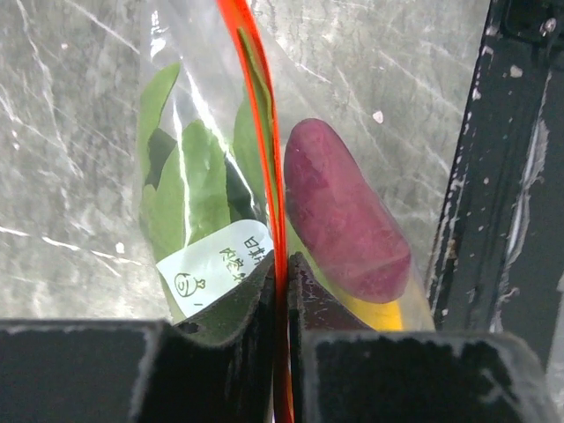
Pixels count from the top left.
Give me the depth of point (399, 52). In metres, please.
0.327 metres
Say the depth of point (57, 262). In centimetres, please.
32.1 centimetres
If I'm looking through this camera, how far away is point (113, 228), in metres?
0.322 metres
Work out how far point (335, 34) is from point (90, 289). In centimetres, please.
29.9 centimetres
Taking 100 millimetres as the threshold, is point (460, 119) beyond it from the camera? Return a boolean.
true
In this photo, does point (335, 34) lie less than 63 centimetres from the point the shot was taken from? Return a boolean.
true
